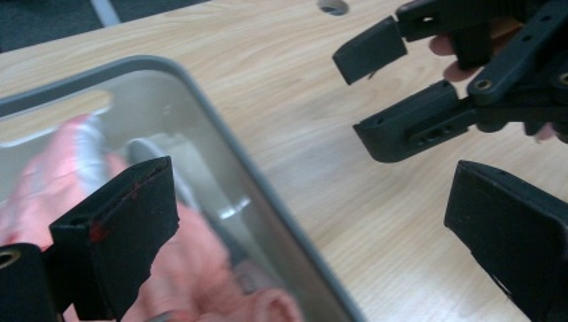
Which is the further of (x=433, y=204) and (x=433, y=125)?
(x=433, y=204)

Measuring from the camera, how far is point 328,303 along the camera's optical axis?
16.3 centimetres

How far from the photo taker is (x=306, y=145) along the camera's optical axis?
30.5 centimetres

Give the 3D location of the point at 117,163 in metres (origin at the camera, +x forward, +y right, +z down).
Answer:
(0.166, -0.095, 0.001)

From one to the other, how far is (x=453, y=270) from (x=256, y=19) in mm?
381

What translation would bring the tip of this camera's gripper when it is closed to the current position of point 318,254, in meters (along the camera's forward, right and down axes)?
(0.052, 0.009, 0.046)

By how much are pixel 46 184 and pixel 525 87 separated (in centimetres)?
20.7

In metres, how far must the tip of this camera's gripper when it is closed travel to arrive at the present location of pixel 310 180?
0.173

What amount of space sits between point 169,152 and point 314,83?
0.186 meters

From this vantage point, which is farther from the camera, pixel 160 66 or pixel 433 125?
pixel 160 66

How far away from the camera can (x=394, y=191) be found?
0.951 ft

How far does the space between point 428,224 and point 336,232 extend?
0.299 feet

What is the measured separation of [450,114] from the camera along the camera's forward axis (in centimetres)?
10.5

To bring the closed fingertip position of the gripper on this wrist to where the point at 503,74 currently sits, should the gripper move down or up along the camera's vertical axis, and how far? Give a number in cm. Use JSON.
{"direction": "up", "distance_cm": 3.6}

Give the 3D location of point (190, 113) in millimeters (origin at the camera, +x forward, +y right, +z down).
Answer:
(232, -73, -38)

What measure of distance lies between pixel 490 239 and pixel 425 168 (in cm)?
25.5

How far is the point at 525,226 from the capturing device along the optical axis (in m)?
0.064

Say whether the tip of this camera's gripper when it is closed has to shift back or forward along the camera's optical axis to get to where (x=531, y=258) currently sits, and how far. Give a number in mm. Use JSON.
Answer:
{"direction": "back", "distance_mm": 49}

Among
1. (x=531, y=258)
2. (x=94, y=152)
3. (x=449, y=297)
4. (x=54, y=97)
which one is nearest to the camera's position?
(x=531, y=258)

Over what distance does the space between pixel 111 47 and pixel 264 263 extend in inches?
12.19

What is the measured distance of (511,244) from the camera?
0.068m

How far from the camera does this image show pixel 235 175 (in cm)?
20.4

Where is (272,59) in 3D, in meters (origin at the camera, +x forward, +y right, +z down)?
(0.368, -0.013, -0.128)

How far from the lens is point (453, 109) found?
0.347 feet

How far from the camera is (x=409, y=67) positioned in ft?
1.286

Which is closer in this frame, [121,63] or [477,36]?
[477,36]

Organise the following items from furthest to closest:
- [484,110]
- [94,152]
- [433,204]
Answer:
[433,204]
[94,152]
[484,110]
